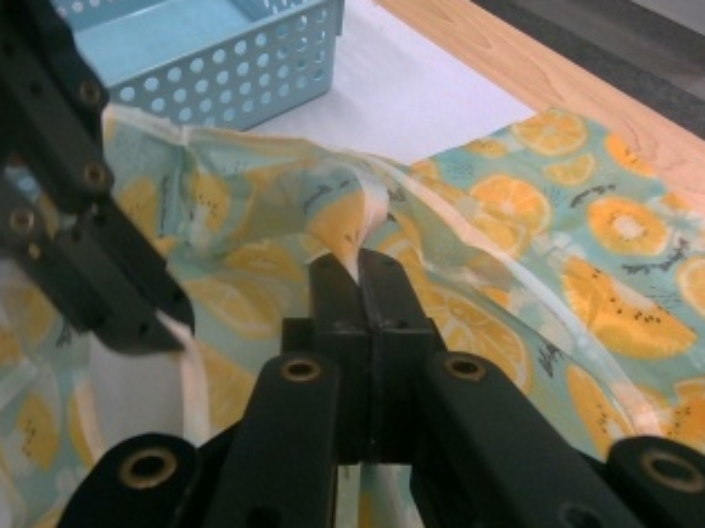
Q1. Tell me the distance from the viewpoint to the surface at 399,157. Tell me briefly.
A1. Close to 34.4 cm.

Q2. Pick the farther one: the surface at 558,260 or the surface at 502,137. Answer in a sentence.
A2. The surface at 502,137 is more distant.

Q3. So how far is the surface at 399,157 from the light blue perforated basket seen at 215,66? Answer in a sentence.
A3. It's about 13.6 cm.

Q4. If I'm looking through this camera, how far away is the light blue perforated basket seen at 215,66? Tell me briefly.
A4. About 28.9 cm.

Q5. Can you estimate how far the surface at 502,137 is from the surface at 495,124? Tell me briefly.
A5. Estimated: 2.0 cm.

